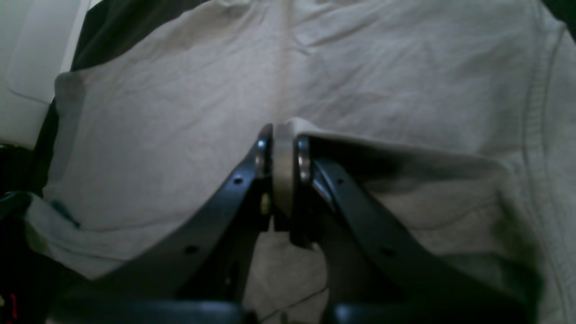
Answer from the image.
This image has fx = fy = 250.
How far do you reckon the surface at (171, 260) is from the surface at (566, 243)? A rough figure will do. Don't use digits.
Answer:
one hundred eighty-three millimetres
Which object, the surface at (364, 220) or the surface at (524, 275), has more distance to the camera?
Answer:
the surface at (524, 275)
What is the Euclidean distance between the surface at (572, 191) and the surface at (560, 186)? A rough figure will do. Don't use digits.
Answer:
five millimetres
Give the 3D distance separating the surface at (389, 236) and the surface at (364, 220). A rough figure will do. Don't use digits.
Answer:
eight millimetres
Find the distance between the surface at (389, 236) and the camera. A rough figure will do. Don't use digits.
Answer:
sixty-one millimetres
